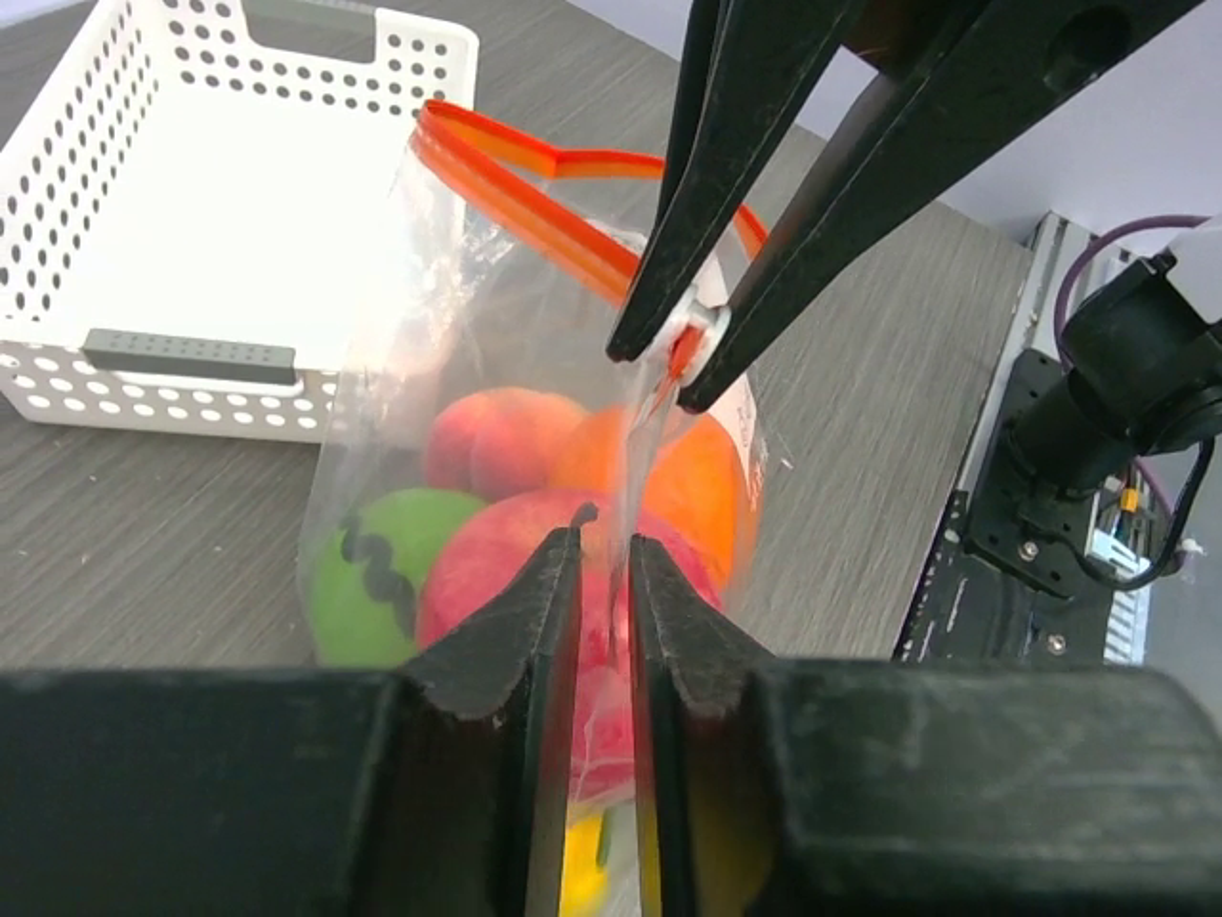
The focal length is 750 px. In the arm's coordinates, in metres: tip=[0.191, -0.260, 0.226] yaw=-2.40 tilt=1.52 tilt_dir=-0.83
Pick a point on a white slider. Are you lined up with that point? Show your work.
White slider: at (684, 350)
Where the gripper would land, going straight down: (507, 792)
Error right in the picture ≈ 0.006 m
Error up in the picture ≈ 0.015 m
Picture right, in the arm's axes = (cos(yaw), sin(yaw)) = (cos(-2.40), sin(-2.40)) = (-0.737, -0.675)
Picture up, in the arm's axes = (-sin(yaw), cos(yaw)) = (0.675, -0.737)
Move = error right × picture right + error up × picture up = 0.006 × (-0.737, -0.675) + 0.015 × (0.675, -0.737) = (0.006, -0.015) m
New position = tip + move = (0.191, -0.260) + (0.006, -0.015) = (0.197, -0.275) m
Distance to move = √(0.006² + (-0.015)²) = 0.016 m
Lined up (within 0.02 m)? 0.016 < 0.02, so yes
